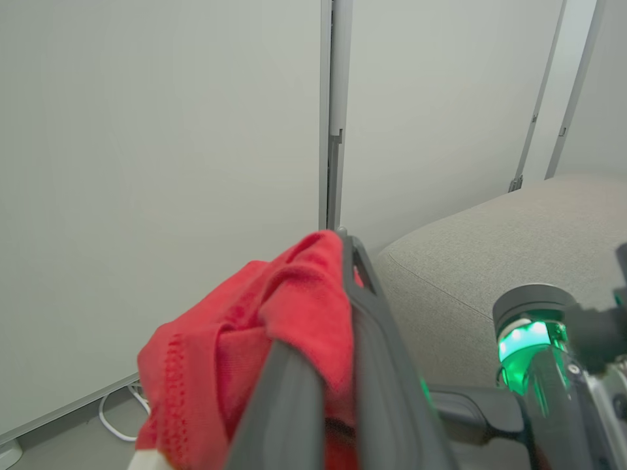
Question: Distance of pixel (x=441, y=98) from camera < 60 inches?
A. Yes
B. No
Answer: A

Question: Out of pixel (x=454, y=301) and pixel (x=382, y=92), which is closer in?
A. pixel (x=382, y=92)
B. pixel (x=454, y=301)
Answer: B

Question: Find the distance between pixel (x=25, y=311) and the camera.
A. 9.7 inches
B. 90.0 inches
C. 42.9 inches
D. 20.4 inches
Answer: D

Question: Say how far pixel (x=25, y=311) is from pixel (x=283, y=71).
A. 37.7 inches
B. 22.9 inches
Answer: B

